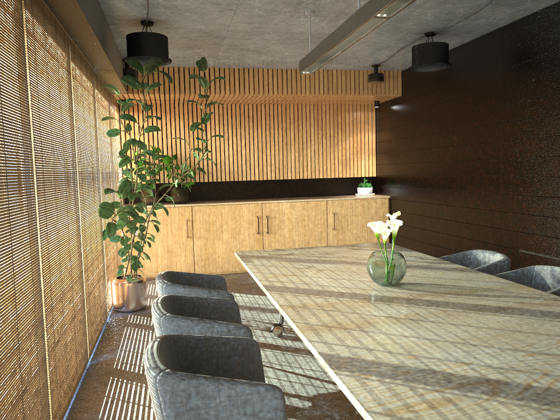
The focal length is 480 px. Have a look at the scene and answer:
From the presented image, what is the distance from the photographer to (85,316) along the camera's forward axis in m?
4.58

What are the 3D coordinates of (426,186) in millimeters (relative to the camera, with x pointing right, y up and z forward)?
(2375, 377, 7875)

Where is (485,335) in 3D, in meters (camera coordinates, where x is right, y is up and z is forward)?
(1.06, -0.65, 2.51)

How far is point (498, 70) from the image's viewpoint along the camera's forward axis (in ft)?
19.8

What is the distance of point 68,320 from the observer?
385cm

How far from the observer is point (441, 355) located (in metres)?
2.26

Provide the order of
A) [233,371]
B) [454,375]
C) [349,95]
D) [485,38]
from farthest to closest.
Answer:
1. [349,95]
2. [485,38]
3. [233,371]
4. [454,375]

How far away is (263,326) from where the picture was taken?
18.6 ft

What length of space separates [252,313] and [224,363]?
347cm

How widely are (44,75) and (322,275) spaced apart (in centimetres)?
259

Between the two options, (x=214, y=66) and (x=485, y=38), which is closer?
(x=485, y=38)

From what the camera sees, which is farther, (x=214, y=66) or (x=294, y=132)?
(x=294, y=132)

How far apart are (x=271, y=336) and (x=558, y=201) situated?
3412 millimetres

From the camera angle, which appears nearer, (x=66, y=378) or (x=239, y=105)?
(x=66, y=378)

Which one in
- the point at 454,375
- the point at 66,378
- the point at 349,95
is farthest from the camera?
the point at 349,95

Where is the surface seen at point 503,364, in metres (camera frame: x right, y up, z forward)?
(0.98, -0.68, 2.13)

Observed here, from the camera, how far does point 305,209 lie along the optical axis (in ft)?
29.1

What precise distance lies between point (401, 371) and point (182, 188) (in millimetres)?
6887

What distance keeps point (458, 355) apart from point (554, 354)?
440 millimetres

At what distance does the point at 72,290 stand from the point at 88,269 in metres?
0.82

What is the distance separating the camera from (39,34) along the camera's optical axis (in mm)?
3356

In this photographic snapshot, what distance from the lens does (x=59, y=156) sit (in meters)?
3.80

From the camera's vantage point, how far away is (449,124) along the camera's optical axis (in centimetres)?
716
